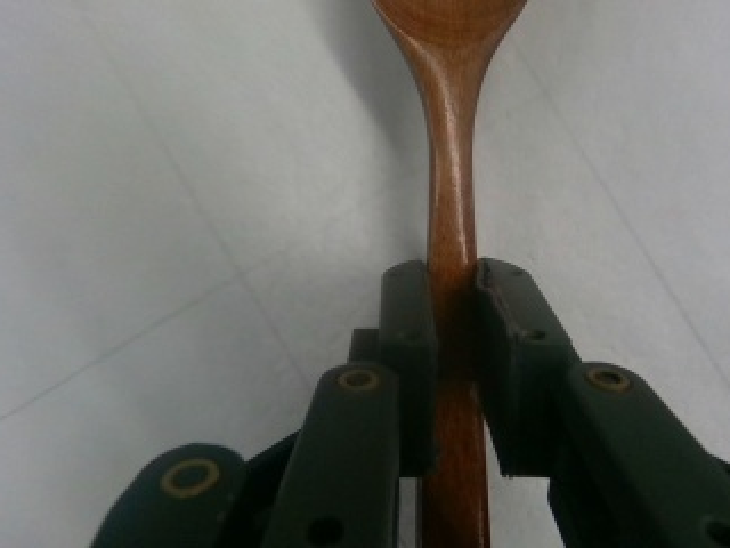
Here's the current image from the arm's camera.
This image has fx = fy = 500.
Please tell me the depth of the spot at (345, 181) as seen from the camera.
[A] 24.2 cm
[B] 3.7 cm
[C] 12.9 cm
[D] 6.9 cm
C

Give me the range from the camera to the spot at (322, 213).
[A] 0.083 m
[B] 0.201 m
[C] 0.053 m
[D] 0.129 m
D

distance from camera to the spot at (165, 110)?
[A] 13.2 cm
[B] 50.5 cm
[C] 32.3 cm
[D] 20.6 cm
A

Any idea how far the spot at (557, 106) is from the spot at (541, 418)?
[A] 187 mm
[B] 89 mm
B

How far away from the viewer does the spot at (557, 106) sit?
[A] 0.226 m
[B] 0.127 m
B

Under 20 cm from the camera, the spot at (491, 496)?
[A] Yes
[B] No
A

